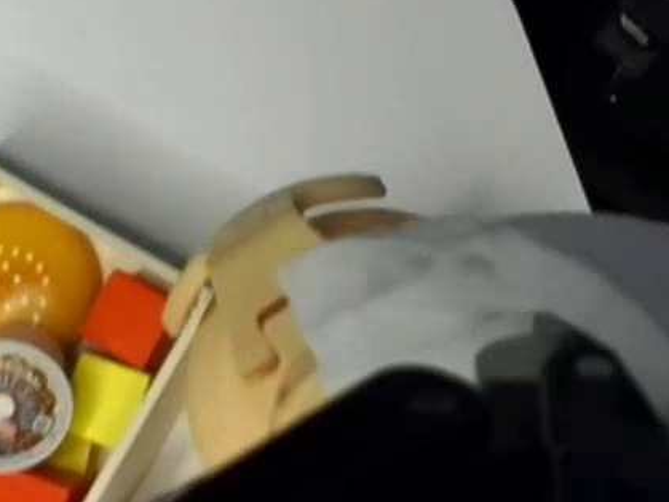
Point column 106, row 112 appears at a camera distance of 51.6 cm.
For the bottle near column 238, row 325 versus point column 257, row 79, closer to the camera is the bottle near column 238, row 325.
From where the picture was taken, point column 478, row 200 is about 50.0 cm away.
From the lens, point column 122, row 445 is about 43.7 cm away.
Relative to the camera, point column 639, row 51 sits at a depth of 43.5 cm.
